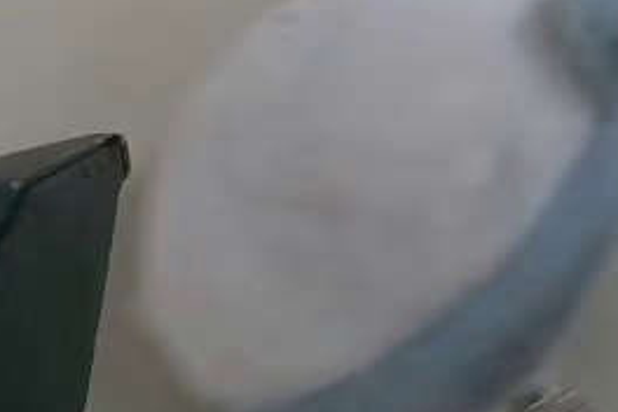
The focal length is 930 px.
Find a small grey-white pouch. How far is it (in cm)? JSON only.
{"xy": [380, 153], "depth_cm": 12.5}
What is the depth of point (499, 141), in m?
0.12
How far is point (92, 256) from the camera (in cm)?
9.5
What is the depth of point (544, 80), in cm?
12.2
